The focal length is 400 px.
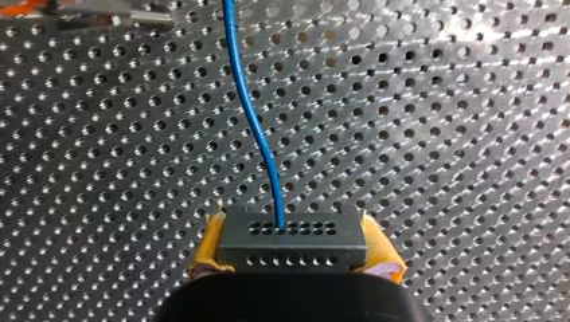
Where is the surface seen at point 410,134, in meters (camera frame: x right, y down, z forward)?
(0.100, -0.030, 0.328)

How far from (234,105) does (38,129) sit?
16.5cm

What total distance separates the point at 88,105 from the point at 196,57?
3.91 inches

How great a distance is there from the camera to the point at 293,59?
1.016ft

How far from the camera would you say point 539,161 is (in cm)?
32.8

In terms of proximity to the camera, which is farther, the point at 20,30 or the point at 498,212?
the point at 498,212

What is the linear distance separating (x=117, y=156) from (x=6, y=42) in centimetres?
11.9

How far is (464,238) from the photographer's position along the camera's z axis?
35.3 centimetres

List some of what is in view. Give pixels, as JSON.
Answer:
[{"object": "grey connector", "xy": [292, 247]}, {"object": "blue cable", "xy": [252, 114]}]

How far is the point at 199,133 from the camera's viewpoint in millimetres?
335

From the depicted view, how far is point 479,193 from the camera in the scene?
0.339 meters

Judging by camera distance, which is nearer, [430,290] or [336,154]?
[336,154]

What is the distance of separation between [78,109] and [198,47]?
111 mm

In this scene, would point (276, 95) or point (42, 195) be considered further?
point (42, 195)

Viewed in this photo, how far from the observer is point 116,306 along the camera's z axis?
0.391 m

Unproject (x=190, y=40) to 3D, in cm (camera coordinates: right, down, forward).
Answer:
(-7.3, -10.0, 30.8)

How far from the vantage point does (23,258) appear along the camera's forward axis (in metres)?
0.377

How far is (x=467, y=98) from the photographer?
31.4 cm
